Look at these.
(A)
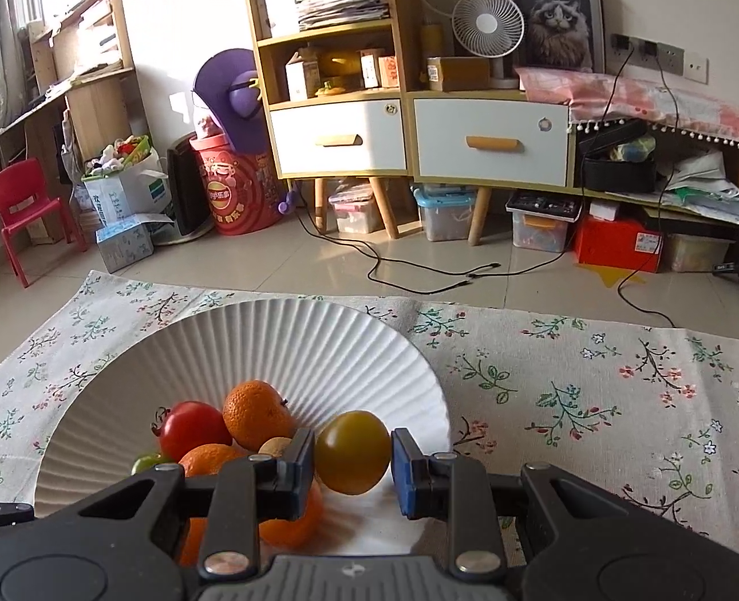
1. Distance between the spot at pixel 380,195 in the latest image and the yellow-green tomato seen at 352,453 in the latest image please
1062 millimeters
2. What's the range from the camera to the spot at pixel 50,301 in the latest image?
1197 millimeters
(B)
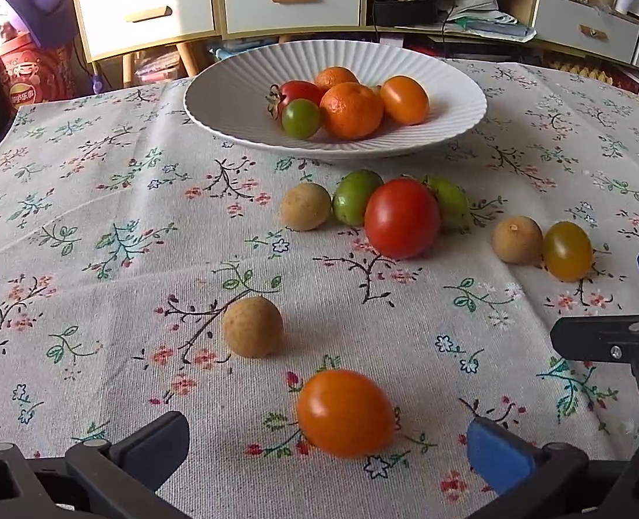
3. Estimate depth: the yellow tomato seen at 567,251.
198 millimeters
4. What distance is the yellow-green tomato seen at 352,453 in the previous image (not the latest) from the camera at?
128 millimeters
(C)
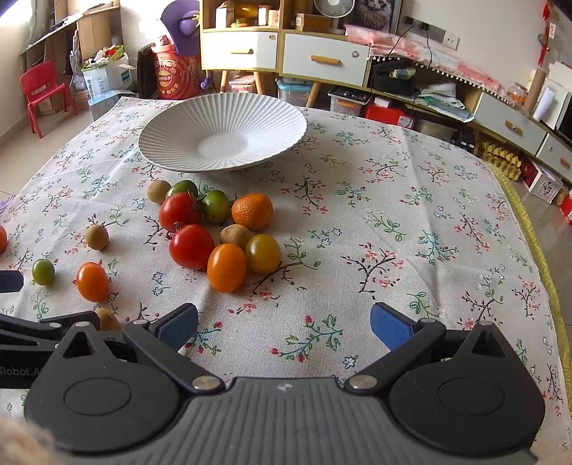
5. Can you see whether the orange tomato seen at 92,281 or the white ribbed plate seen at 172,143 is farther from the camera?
the white ribbed plate
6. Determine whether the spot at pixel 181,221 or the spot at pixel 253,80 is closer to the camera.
the spot at pixel 181,221
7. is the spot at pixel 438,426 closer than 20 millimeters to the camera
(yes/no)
no
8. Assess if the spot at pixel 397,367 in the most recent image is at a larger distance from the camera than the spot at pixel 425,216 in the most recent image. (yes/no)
no
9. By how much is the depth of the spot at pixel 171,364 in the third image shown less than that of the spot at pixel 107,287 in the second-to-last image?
148 millimeters
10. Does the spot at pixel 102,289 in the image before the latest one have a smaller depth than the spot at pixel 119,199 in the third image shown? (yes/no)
yes
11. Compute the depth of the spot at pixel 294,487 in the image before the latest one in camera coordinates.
139 millimeters
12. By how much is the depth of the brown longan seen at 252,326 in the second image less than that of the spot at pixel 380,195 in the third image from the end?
968 millimeters
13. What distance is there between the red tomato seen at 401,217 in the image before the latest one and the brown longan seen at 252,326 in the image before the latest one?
87 millimeters
